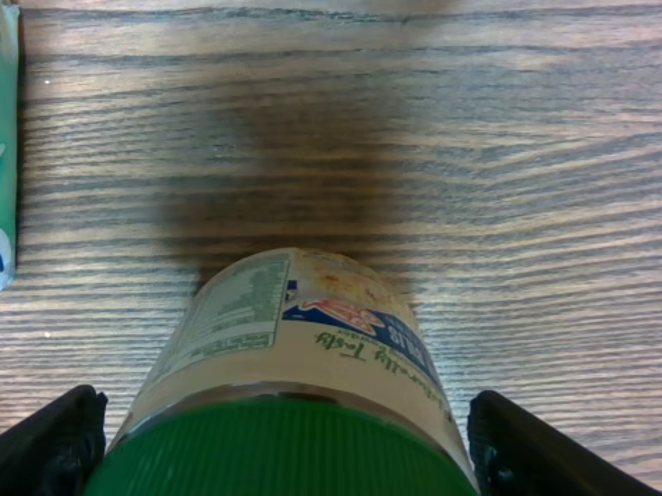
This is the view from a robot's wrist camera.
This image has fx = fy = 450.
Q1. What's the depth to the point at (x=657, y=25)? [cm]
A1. About 10.4 cm.

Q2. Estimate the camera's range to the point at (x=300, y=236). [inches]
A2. About 4.7 in.

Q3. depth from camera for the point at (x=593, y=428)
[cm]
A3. About 14.4 cm.

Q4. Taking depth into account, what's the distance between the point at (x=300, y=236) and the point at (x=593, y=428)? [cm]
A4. About 10.9 cm.

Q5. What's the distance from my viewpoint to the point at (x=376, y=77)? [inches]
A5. About 4.2 in.

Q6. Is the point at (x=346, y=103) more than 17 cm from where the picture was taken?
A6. No.

